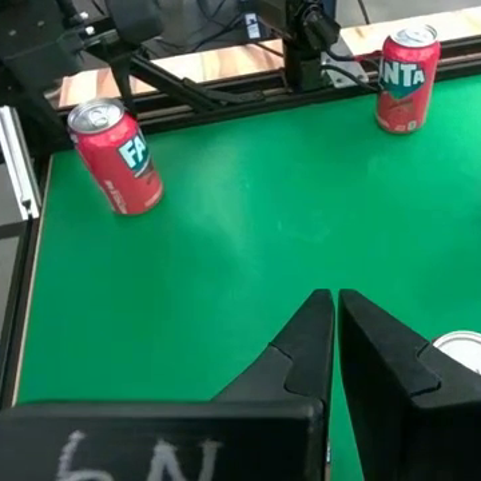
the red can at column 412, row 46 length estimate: 4.8 inches
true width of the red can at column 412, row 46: 2.4 inches
